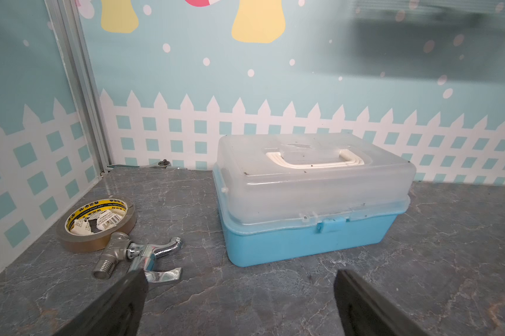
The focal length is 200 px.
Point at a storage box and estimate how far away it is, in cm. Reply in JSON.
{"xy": [311, 192], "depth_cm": 23.0}
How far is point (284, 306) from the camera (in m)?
0.225
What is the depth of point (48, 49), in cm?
34.2
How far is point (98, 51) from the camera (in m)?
0.397
